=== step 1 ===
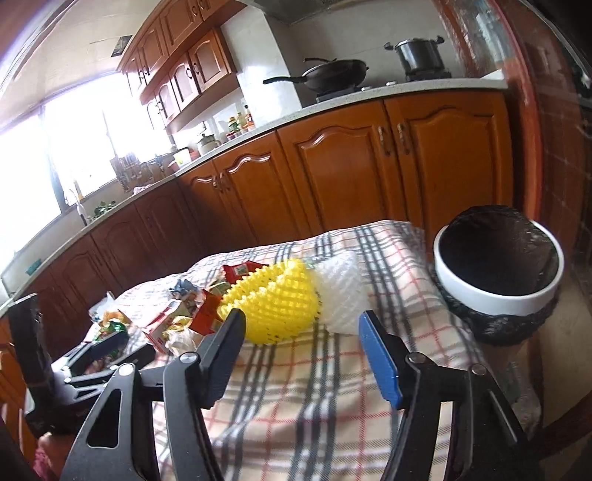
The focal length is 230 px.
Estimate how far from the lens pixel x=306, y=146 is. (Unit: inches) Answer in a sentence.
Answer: The camera is 31.3 inches from pixel x=306, y=146.
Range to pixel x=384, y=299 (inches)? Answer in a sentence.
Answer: Pixel x=384, y=299 sits about 9.5 inches away.
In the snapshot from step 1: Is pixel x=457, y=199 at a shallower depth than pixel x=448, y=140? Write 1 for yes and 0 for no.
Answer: 0
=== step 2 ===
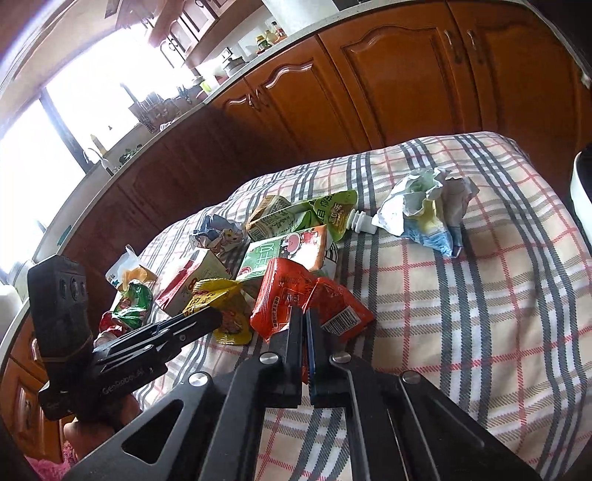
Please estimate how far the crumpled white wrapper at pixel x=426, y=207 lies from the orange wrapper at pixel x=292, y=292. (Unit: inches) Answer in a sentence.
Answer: I get 4.0 inches.
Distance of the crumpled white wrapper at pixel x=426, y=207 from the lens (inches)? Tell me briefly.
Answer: Somewhere near 5.0 inches.
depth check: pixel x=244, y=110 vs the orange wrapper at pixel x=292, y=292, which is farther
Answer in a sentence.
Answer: Pixel x=244, y=110 is the farther one.
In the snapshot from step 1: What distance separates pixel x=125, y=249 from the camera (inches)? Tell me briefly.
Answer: Roughly 40.7 inches.
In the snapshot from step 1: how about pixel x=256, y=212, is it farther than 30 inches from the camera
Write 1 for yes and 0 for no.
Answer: 1
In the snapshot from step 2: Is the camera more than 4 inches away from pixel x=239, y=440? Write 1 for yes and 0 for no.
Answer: 0
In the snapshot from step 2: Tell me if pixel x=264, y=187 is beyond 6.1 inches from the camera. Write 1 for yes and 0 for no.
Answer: 1
